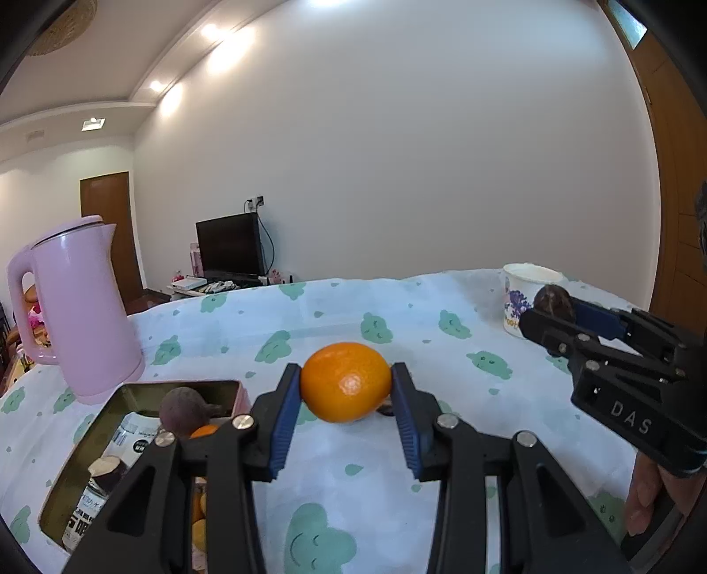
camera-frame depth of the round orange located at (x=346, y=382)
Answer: 10.1 cm
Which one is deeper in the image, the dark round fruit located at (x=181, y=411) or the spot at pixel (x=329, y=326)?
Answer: the spot at pixel (x=329, y=326)
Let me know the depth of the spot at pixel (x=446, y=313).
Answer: 40.9 cm
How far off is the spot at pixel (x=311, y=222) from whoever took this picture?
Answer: 159.4 cm
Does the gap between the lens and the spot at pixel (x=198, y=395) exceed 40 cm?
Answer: no
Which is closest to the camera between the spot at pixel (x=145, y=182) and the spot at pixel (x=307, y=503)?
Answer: the spot at pixel (x=307, y=503)
